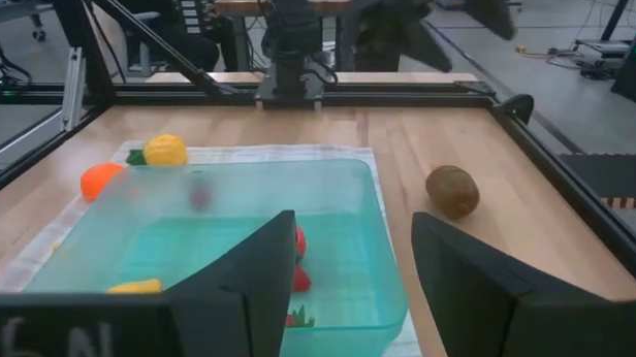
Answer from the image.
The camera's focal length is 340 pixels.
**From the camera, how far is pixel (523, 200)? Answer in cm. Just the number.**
40.1

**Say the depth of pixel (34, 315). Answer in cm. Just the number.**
3.5

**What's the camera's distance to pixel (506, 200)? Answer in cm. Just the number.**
40.2

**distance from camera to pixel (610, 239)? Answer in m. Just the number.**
0.336

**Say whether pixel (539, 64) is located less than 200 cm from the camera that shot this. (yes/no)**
No.

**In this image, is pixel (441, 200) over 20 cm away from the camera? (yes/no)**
Yes.

